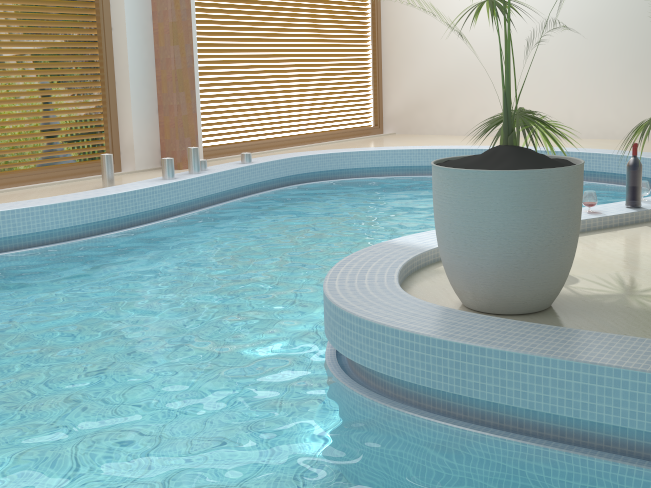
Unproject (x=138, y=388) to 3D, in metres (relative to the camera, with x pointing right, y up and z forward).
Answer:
(-0.80, -0.62, 3.83)

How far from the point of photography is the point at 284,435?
3.29 meters

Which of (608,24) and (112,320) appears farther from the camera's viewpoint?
(608,24)

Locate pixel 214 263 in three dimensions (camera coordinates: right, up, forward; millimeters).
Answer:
(-773, -135, 6217)

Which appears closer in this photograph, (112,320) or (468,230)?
(468,230)

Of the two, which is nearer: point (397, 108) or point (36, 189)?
point (36, 189)

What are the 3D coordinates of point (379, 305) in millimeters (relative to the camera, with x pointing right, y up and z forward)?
(228, -258, 3734)

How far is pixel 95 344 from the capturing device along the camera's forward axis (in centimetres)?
447

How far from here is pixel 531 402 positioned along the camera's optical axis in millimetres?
3097

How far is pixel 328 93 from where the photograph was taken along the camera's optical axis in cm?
1309

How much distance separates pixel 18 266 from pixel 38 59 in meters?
3.50

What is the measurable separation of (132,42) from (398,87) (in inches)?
209

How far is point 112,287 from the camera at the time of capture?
5.63 metres

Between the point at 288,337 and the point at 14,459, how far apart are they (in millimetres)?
1606

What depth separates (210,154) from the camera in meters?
10.8

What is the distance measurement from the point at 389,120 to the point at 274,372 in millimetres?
10264

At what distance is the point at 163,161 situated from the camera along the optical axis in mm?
8205

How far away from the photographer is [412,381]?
3.40 m

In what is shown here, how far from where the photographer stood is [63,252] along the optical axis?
6767 mm

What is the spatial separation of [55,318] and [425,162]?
6.34 meters

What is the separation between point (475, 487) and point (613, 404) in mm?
543

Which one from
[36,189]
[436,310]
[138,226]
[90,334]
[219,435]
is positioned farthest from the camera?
[36,189]

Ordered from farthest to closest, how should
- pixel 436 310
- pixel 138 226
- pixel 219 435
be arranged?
pixel 138 226
pixel 436 310
pixel 219 435
